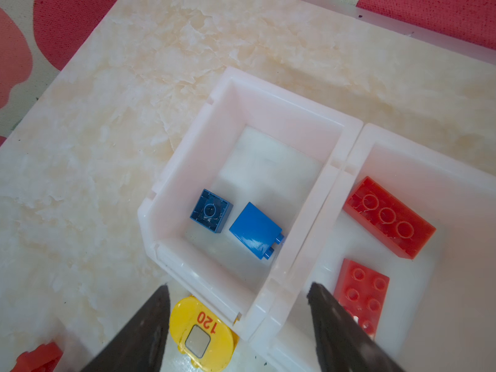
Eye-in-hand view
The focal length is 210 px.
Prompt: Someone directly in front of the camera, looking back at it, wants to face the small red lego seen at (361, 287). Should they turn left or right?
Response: left

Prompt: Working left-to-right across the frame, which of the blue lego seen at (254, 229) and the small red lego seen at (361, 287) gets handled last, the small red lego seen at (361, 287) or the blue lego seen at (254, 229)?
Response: the small red lego

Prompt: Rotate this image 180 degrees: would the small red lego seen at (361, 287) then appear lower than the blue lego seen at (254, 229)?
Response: no

